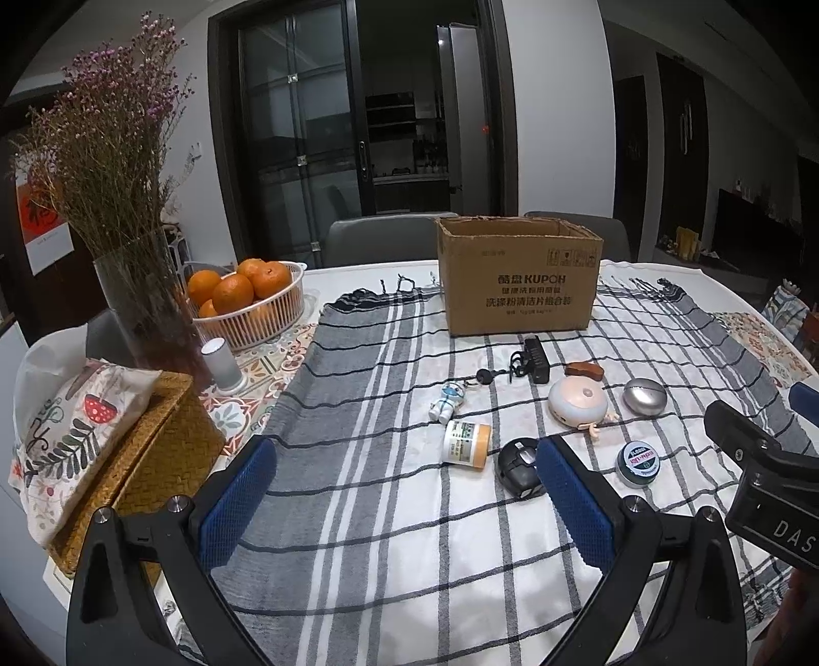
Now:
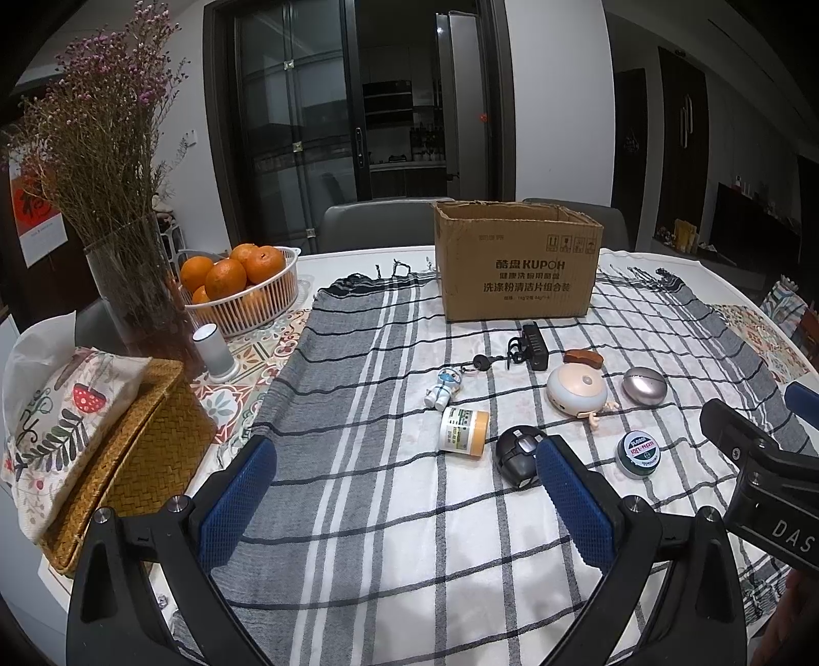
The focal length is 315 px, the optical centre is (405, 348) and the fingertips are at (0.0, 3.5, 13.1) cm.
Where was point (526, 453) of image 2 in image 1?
[527, 464]
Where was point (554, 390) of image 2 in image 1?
[555, 402]
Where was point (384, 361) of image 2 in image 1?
[389, 375]
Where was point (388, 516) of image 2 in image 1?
[393, 526]
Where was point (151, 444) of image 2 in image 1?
[161, 455]
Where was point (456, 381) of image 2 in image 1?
[459, 395]
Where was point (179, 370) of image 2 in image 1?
[189, 383]
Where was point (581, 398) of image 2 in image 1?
[581, 410]
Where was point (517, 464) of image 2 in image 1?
[518, 475]
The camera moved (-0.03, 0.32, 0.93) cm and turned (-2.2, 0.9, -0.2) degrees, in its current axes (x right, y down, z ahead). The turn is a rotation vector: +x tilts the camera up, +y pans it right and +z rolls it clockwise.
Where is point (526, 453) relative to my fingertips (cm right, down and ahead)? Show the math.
Match in image 1: (527, 464)
Lens distortion: too large to triangulate
Depth ≈ 23.9 cm
Right of the camera ≈ 10.1 cm
Down from the camera ≈ 8.8 cm
Offset = (right, down, depth) - fingertips = (10.1, 8.8, 23.9) - (0.0, 3.5, 13.1) = (10.1, 5.3, 10.8) cm
Would closing now pinch that exact spot? no
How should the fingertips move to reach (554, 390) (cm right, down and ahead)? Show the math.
Match in image 1: (555, 402)
Lens distortion: small
Corrected for the turn = (555, 402) rotated by (2.2, -0.9, 0.2) degrees = (548, 390)
Shift in x = 548 - 554 = -6 px, too small to triangulate
Depth ≈ 30.2 cm
Right of the camera ≈ 15.6 cm
Down from the camera ≈ 4.4 cm
Offset = (right, down, depth) - fingertips = (15.6, 4.4, 30.2) - (0.0, 3.5, 13.1) = (15.6, 0.9, 17.1) cm
Would closing now pinch that exact spot? no
